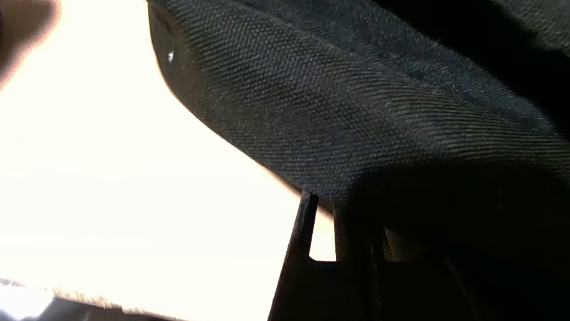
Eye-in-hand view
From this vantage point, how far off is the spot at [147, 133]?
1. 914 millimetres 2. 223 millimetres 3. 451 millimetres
2
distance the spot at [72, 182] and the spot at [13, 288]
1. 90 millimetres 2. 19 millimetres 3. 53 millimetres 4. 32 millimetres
3
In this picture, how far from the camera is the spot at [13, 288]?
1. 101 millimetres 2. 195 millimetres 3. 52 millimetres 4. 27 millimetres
2
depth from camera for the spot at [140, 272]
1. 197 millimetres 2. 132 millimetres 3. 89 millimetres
1
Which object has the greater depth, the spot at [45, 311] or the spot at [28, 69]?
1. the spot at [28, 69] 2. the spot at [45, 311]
1
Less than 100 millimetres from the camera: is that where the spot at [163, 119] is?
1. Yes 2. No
2
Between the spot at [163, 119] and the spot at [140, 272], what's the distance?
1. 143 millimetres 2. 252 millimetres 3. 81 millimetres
3
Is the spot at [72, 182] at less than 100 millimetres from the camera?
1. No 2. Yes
1
